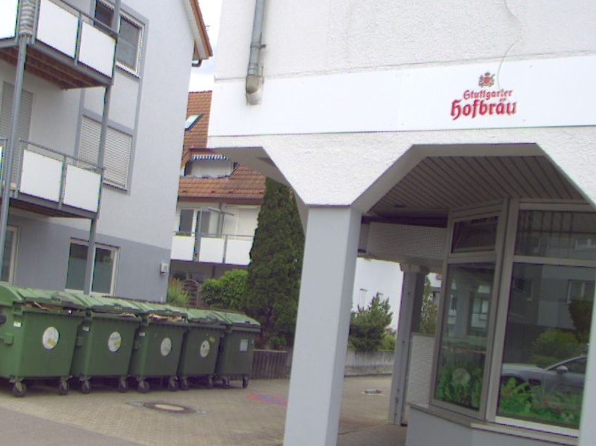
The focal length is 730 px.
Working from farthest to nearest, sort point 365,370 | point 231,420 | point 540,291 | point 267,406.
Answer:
point 365,370
point 540,291
point 267,406
point 231,420

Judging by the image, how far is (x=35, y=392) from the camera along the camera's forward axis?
9.89m

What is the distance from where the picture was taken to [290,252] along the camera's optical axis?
19345 millimetres

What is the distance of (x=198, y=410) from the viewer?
1055 cm

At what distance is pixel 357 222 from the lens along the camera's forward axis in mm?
6552

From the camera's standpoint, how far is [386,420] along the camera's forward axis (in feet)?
41.5

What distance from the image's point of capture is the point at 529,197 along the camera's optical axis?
27.3 ft

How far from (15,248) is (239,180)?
17371mm

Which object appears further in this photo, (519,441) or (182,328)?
(182,328)

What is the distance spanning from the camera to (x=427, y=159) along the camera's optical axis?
21.6 ft

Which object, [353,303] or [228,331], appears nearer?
[353,303]

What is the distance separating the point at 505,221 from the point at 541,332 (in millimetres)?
5254

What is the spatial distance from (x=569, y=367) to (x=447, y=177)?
6673 mm

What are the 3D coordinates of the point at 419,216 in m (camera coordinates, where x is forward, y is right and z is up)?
(10.27, 1.63, 0.07)

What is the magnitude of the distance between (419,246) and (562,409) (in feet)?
9.48

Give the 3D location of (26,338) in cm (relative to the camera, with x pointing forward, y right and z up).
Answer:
(922, -361, -146)

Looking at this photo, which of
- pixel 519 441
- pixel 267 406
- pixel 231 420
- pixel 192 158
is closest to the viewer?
pixel 519 441

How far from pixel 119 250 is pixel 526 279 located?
10.2m

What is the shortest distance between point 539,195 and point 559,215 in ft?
1.87

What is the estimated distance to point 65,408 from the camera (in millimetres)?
9006

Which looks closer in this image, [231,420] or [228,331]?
[231,420]

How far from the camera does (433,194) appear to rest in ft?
28.1

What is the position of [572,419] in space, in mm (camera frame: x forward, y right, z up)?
(7860, 2880, -2013)
